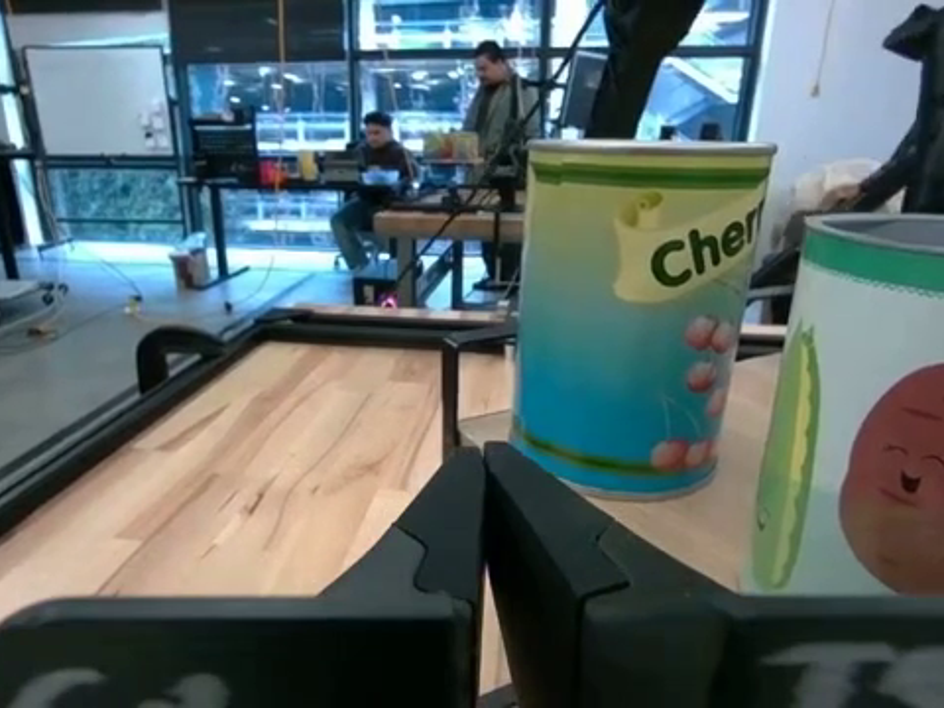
breadth of the cherry can ... 0.061 m.
length (the cherry can) ... 0.096 m.
the red vegetable label z distance from camera ... 0.104 m.
